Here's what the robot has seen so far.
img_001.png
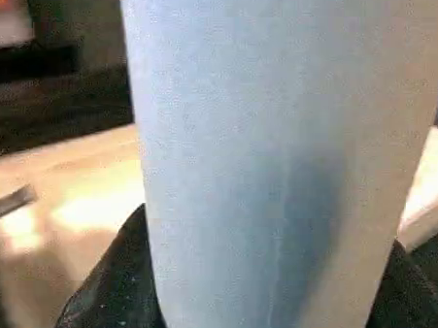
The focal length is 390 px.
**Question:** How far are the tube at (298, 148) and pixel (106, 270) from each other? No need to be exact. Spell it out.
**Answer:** Five centimetres

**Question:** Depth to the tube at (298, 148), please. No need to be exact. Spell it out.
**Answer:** Five centimetres

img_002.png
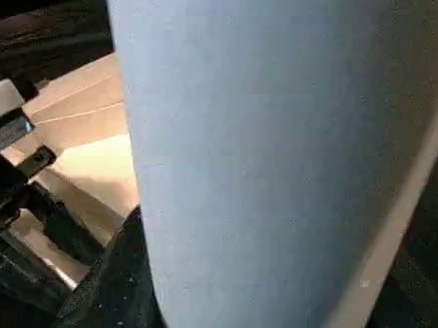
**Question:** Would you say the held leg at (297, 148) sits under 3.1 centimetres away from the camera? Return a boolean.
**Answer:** False

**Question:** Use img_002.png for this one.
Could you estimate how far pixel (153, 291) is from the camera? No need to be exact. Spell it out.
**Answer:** Seven centimetres

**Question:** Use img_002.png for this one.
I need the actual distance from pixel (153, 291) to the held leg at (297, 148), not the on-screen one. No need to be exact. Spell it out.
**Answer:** Four centimetres

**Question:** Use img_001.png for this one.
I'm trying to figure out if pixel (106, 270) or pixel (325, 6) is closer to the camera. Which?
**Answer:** Pixel (325, 6)

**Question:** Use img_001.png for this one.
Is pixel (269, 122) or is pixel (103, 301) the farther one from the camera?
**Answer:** Pixel (103, 301)

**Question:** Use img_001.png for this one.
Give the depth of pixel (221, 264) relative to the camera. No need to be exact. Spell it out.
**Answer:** Five centimetres

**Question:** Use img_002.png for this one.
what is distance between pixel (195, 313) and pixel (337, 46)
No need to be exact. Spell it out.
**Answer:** Five centimetres

